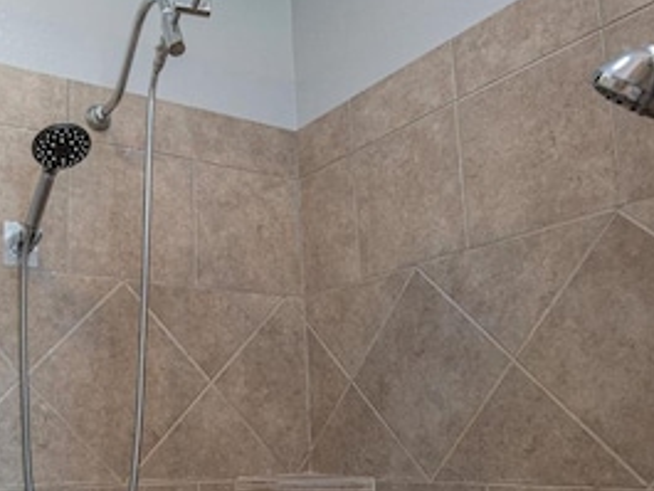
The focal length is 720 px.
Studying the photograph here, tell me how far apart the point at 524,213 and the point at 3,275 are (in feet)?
2.97

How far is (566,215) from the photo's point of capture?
1.19 meters

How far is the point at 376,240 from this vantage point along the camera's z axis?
1.49m

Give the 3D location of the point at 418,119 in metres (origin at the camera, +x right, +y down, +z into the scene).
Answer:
(0.16, -0.23, 1.45)

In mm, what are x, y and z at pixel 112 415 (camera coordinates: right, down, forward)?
(-413, 327, 1300)

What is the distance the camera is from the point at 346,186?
158 centimetres

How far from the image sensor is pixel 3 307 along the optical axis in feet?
4.02

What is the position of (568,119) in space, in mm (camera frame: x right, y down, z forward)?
(354, -185, 1217)

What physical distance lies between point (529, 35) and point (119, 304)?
86 centimetres

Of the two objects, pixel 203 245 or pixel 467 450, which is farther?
pixel 203 245

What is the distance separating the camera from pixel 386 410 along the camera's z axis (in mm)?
1401

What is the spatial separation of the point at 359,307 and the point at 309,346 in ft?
0.59

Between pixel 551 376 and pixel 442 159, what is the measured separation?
0.44m

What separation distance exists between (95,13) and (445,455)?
112 centimetres

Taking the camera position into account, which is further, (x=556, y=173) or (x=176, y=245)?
(x=176, y=245)

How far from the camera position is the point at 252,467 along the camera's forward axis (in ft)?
4.83

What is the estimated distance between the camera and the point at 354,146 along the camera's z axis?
5.19ft

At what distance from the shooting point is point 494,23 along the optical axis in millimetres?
1357

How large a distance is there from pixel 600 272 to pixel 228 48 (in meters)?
0.97

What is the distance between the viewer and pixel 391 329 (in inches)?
56.0
